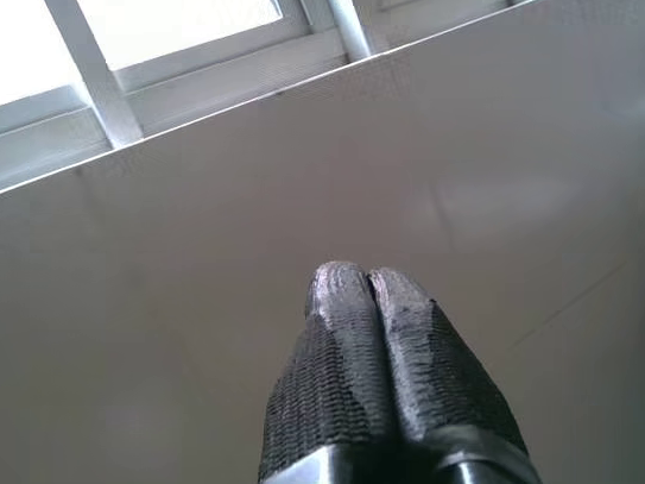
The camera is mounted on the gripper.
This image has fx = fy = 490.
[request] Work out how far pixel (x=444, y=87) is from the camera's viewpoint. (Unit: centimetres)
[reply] About 32.2 cm.
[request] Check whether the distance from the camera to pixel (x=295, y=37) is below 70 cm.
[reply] Yes.
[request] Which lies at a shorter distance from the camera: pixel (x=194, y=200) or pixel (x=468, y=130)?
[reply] Pixel (x=194, y=200).
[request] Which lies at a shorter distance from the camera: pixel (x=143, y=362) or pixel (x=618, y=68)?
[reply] Pixel (x=143, y=362).
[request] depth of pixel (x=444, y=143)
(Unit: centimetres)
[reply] About 32.4 cm.
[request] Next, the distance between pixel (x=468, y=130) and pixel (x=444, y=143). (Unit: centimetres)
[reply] About 2.3 cm.
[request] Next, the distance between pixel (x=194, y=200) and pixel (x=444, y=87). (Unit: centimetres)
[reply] About 18.3 cm.
